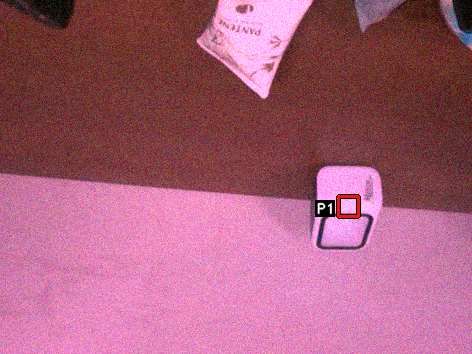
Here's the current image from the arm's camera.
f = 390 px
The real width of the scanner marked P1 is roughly 0.09 metres.
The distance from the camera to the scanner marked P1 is 0.52 metres.
